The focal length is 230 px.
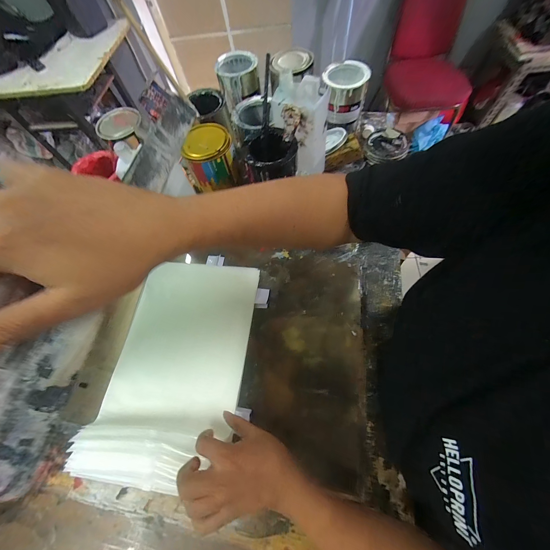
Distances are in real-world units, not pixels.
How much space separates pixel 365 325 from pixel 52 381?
1.465ft

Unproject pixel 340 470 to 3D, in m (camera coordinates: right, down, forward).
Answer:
(0.127, 0.379, 0.456)

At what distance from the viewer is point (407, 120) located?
1.607 metres

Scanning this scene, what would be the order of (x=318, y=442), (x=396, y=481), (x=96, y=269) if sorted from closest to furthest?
(x=96, y=269)
(x=396, y=481)
(x=318, y=442)

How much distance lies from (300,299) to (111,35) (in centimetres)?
155.0

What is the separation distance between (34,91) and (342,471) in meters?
1.801

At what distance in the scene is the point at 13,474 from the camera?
13.6 centimetres

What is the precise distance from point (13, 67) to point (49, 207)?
5.744ft

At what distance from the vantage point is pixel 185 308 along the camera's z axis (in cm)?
51.8

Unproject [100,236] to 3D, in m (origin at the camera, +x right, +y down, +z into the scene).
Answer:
(-0.117, -0.025, 0.157)

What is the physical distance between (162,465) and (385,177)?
0.498 meters

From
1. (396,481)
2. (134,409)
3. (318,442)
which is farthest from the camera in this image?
(318,442)

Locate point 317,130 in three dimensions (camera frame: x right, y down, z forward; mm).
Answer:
(81, -278, 451)

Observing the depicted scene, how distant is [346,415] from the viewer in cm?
52.2

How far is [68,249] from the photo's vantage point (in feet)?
0.488

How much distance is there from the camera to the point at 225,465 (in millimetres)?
283

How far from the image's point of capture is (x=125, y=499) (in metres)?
0.381

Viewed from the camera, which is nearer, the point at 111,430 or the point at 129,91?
the point at 111,430

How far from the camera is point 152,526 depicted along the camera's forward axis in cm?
36.5

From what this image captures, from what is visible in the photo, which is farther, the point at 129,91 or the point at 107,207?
the point at 129,91

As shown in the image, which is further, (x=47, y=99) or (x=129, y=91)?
(x=129, y=91)

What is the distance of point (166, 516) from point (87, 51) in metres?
1.723

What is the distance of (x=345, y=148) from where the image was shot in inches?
22.46
